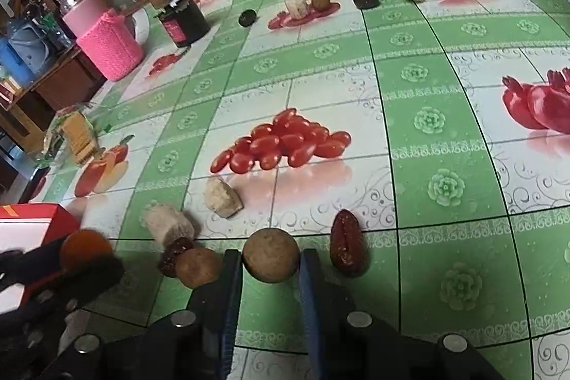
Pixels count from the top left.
<question>Is the brown ball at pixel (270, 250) narrow enough for the jaws at an opening of 4.6 centimetres? Answer in JSON.</question>
<answer>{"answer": true}</answer>
<question>Would carrying the brown ball to the small brown round fruit at pixel (322, 1) move it farther from the camera or closer to the camera? Answer in JSON.</question>
<answer>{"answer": "farther"}</answer>
<question>Is the small brown round fruit at pixel (322, 1) down or up from the brown ball as it appears in the image? Answer in JSON.</question>
<answer>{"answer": "up"}</answer>
